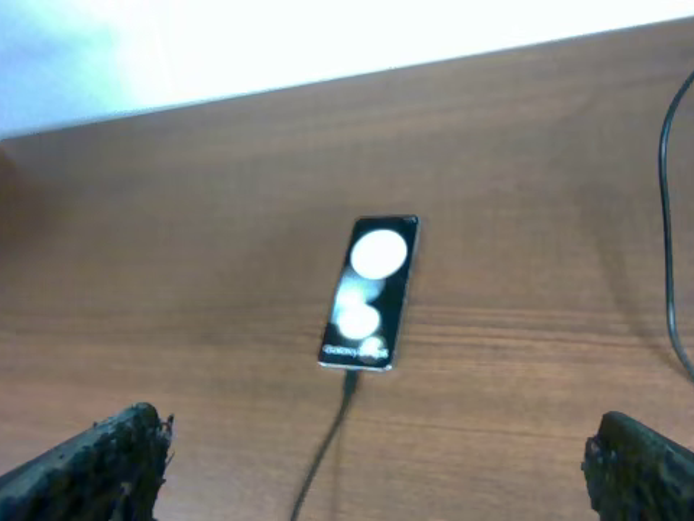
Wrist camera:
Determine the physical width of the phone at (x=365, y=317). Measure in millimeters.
70
